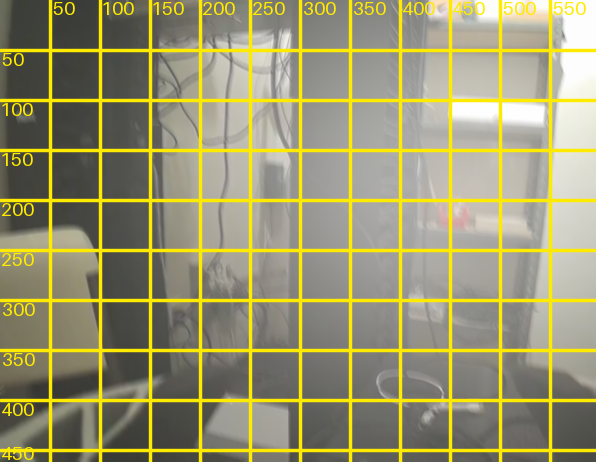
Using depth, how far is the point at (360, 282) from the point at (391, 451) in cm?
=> 24.4 cm
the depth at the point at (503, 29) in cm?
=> 135.6 cm
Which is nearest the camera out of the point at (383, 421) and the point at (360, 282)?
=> the point at (383, 421)
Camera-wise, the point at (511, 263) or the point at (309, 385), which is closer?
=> the point at (309, 385)
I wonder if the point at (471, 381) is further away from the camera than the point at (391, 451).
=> yes
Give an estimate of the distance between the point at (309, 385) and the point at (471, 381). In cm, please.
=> 25.0 cm
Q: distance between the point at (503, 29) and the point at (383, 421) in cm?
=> 138.1 cm
